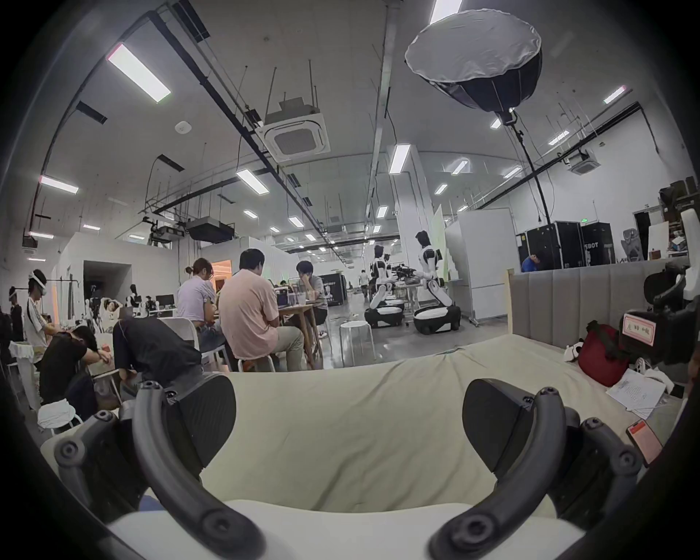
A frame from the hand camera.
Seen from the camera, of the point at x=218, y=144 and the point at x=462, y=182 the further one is the point at x=462, y=182.
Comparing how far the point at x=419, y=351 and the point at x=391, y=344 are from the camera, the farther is the point at x=391, y=344.
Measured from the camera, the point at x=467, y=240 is 2.81 m away.
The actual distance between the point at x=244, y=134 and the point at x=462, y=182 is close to 7.10 m.
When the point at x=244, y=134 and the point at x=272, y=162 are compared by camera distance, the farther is the point at x=272, y=162.
